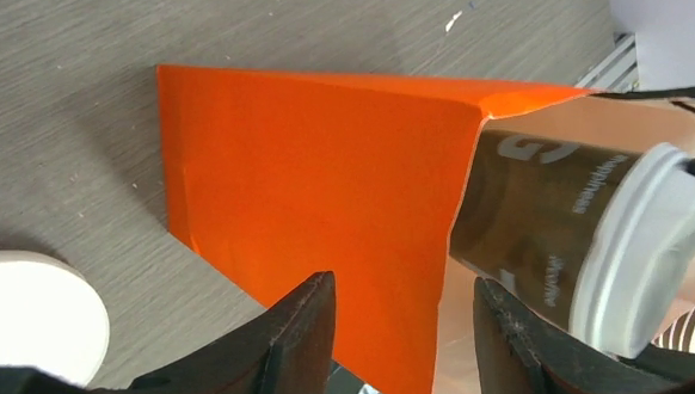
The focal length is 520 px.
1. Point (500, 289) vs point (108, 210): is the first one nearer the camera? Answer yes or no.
Yes.
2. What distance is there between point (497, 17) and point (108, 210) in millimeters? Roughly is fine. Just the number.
397
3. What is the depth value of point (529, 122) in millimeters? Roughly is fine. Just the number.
231
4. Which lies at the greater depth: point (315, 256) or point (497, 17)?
point (497, 17)
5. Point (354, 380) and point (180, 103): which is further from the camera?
point (354, 380)
